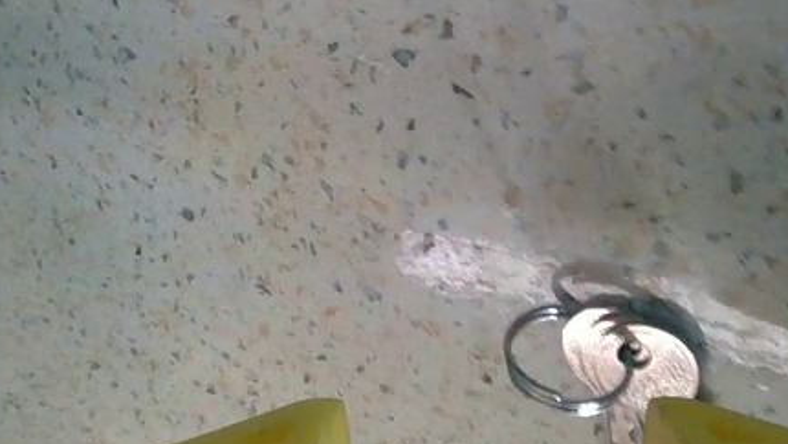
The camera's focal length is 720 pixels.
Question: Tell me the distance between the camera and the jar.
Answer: Jar not visible

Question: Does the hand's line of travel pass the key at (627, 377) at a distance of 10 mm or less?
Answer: No

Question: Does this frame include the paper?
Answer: No

